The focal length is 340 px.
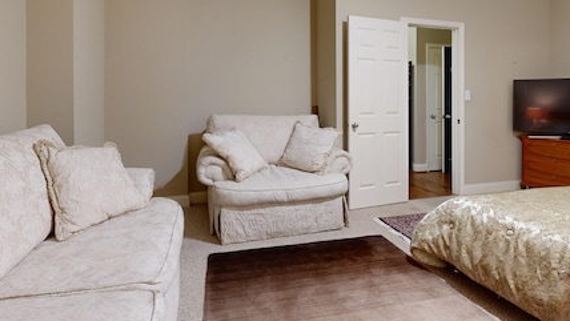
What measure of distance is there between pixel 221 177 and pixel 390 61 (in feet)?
7.05

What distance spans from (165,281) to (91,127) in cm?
210

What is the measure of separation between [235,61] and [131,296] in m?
2.98

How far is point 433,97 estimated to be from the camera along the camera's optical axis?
220 inches

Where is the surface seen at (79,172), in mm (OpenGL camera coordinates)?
(-1026, -53, -1690)

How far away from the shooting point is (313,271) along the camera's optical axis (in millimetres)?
2207

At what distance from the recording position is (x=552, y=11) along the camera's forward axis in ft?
13.5

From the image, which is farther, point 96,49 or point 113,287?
point 96,49

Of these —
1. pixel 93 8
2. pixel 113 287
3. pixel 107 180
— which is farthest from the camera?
pixel 93 8

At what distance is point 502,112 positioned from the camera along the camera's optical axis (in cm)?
410

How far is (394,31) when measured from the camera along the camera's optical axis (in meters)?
3.45

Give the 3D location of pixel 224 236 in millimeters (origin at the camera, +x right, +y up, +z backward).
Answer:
(-460, -564, -2615)

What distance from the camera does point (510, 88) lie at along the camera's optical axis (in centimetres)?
409

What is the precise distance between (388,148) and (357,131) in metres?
0.43

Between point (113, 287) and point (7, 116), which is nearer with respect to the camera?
point (113, 287)

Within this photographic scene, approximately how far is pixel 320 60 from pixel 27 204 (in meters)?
3.11

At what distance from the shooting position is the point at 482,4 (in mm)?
3840

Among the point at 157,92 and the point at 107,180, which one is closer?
the point at 107,180

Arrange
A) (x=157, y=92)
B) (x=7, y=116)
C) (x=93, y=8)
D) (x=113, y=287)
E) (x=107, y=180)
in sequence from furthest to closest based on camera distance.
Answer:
(x=157, y=92), (x=93, y=8), (x=7, y=116), (x=107, y=180), (x=113, y=287)

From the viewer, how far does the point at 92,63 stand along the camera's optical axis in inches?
110

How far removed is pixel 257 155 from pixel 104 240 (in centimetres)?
162

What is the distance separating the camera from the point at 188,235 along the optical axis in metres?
2.83

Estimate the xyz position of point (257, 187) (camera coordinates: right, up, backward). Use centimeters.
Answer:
(-21, -19, -260)
